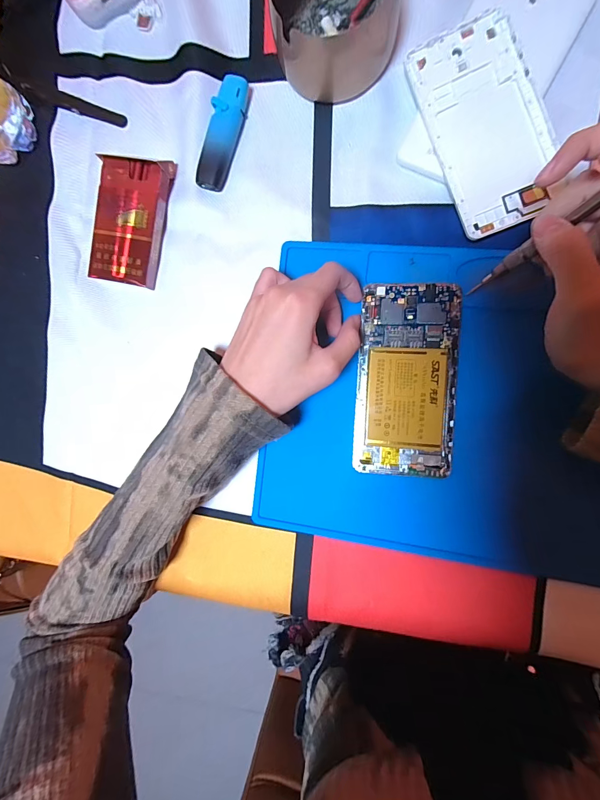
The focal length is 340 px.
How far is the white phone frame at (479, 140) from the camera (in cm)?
23.8
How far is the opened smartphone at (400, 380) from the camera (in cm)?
24.9
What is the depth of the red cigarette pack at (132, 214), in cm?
28.2
